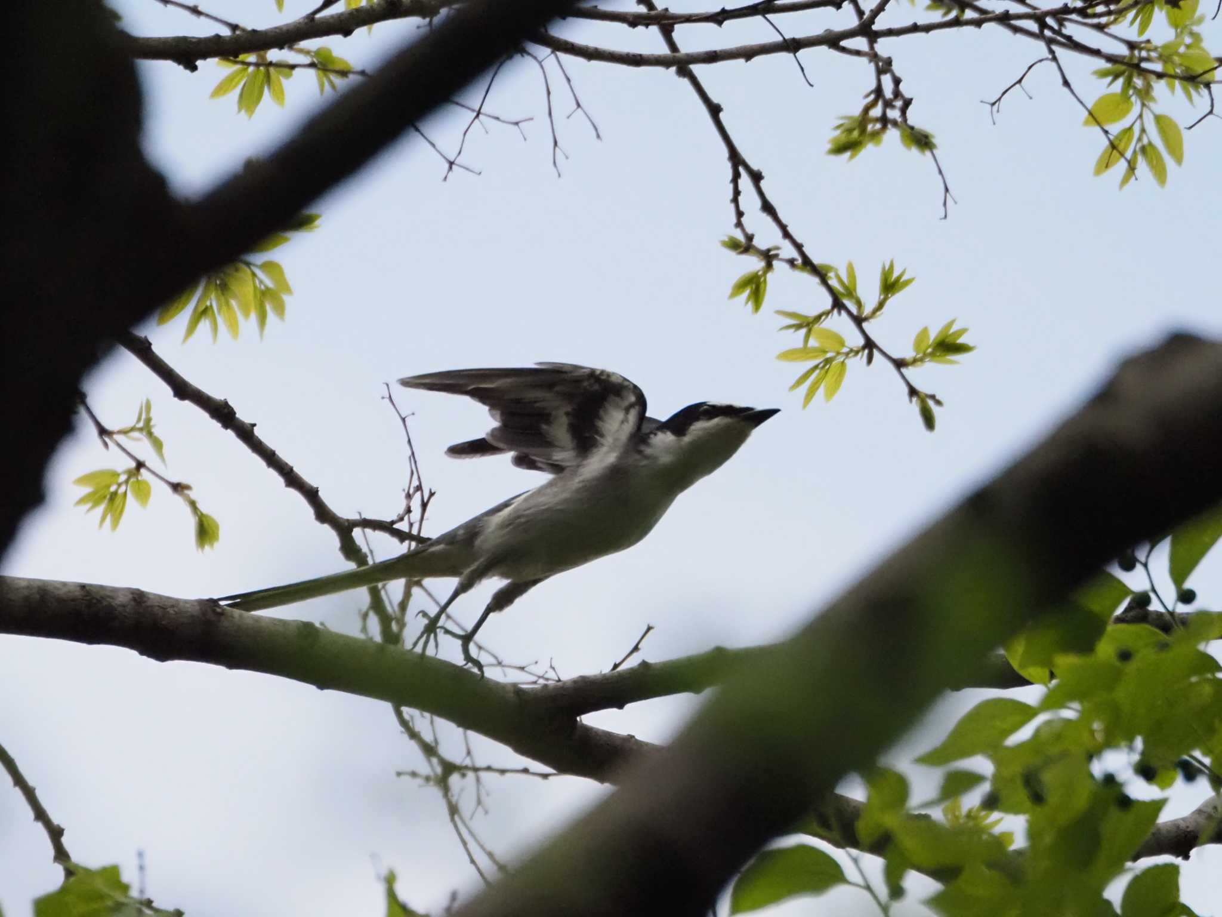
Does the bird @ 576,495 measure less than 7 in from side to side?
Yes.

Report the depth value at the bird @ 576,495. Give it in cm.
58.6 cm.

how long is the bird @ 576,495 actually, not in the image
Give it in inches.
7.4 in.

